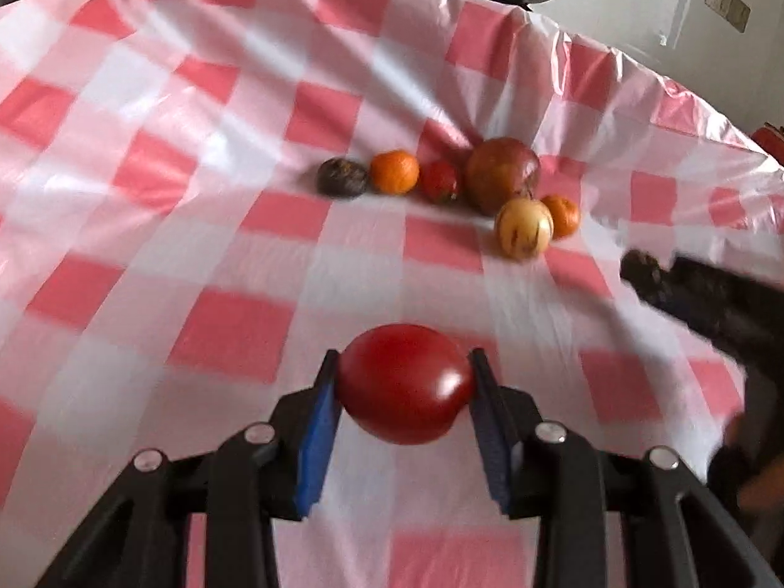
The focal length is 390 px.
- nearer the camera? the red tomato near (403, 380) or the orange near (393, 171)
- the red tomato
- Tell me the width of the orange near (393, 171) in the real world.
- approximately 39 mm
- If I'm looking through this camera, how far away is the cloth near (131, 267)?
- approximately 193 mm
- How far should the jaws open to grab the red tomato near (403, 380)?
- approximately 37 mm
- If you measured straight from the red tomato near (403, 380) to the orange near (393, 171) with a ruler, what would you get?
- approximately 218 mm
